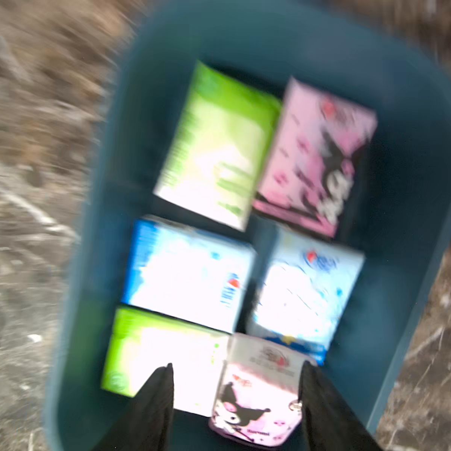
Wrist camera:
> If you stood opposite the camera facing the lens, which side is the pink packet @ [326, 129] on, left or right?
Left
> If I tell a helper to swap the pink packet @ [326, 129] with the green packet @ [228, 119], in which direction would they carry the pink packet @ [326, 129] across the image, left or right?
Left
